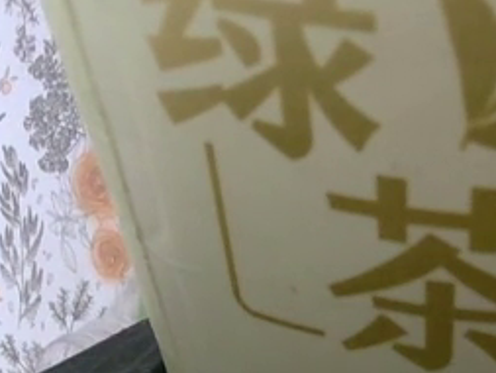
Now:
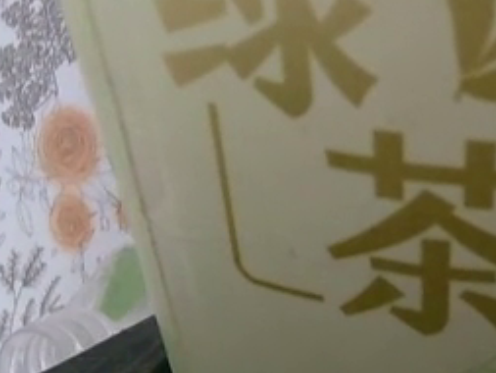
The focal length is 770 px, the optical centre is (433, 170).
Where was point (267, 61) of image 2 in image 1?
moved
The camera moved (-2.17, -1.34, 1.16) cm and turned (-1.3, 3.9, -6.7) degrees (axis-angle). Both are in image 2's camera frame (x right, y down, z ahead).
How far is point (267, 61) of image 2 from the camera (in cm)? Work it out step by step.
In image 1: it moved, so can't triangulate
Depth ~ 4.9 cm
